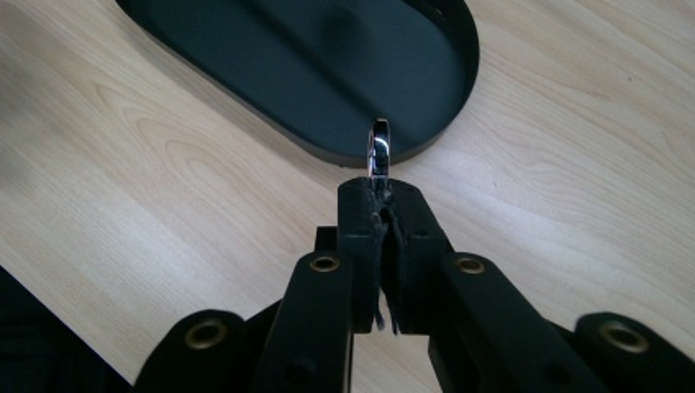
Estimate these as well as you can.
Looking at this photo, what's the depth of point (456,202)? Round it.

The camera is 10 in from point (456,202).

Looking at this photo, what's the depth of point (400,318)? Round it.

The camera is 3 in from point (400,318).

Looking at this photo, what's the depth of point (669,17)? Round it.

The camera is 11 in from point (669,17).

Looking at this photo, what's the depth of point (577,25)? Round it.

The camera is 11 in from point (577,25).

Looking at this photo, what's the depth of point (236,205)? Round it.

The camera is 10 in from point (236,205).

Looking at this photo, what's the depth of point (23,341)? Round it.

The camera is 11 in from point (23,341).

